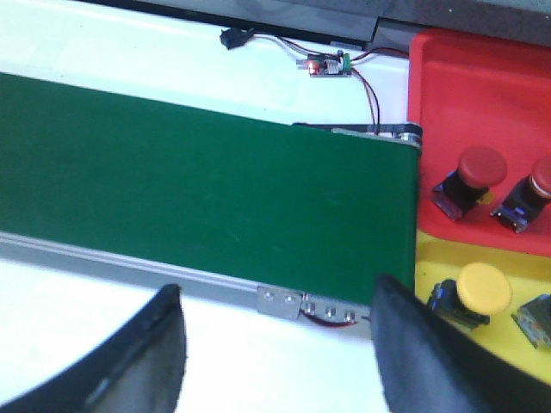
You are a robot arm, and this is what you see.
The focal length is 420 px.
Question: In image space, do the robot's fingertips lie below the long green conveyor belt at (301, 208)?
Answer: Yes.

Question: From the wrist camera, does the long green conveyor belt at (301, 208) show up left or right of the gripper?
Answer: Looks like right.

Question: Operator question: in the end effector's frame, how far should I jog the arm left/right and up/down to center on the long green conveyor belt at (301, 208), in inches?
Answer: The alignment correction needed for the long green conveyor belt at (301, 208) in the end effector's frame is 0.7 inches right and 2.1 inches down.

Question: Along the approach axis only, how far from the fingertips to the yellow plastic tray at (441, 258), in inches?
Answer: The yellow plastic tray at (441, 258) is 9.6 inches ahead.

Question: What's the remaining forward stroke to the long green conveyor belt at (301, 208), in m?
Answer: Approx. 0.209 metres.

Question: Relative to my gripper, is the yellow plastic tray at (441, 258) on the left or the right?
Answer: Right, no doubt.

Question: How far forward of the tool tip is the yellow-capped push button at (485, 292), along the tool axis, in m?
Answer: 0.159 metres in the pointing direction.

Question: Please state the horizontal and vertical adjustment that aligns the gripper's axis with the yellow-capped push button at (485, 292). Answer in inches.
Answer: To line the gripper up with the yellow-capped push button at (485, 292) in its own frame, it should move 5.7 inches right and 3.8 inches down.

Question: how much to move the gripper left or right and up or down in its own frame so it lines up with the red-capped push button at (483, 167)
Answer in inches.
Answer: The sideways and vertical offset from the gripper's axis to the red-capped push button at (483, 167) is 6.5 inches right and 1.1 inches down.

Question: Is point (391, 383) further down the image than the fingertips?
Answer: Yes.

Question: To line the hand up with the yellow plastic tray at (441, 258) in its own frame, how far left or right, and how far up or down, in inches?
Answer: In the gripper's own frame, pointing the fingers straight at the yellow plastic tray at (441, 258) calls for a shift of 5.8 inches right and 4.6 inches down.

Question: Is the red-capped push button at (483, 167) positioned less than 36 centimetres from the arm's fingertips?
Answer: yes

